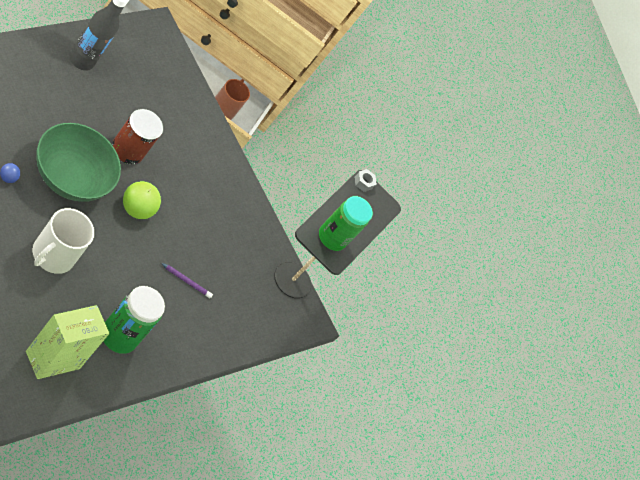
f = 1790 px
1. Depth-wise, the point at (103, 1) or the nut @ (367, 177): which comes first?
The nut @ (367, 177)
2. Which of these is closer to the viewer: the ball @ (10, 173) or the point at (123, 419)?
The ball @ (10, 173)
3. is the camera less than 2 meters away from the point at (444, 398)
No
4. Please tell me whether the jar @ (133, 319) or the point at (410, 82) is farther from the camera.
The point at (410, 82)
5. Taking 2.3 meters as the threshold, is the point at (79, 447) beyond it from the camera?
Yes
